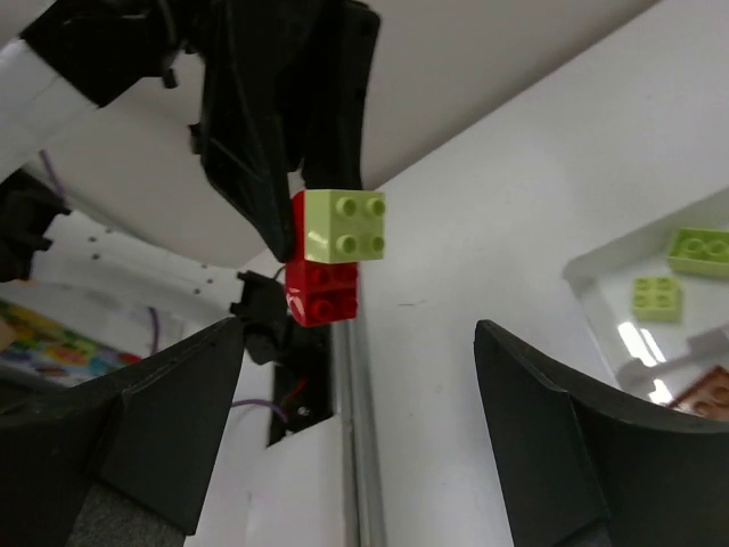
- how far left or right do the fingers have to go to be in line with the small yellow-green plastic brick seen at (343,219)
- 0.3 inches left
